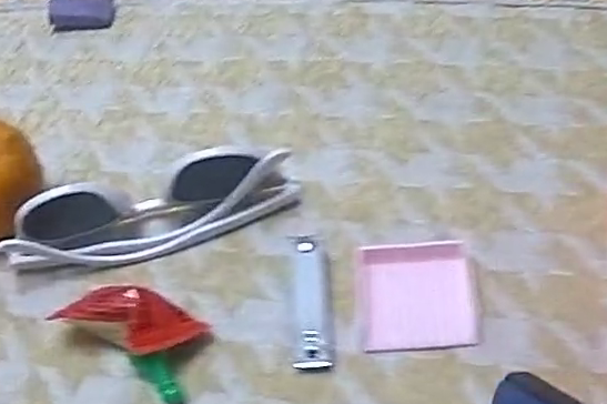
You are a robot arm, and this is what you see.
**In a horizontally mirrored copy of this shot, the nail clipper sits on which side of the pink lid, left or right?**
right

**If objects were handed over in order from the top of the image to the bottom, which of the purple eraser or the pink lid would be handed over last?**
the pink lid

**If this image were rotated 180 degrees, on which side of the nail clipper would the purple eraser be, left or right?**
right

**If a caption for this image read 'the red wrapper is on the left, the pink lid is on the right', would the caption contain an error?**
no

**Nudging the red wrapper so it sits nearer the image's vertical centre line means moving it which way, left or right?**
right

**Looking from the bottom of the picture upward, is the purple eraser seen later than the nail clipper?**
yes

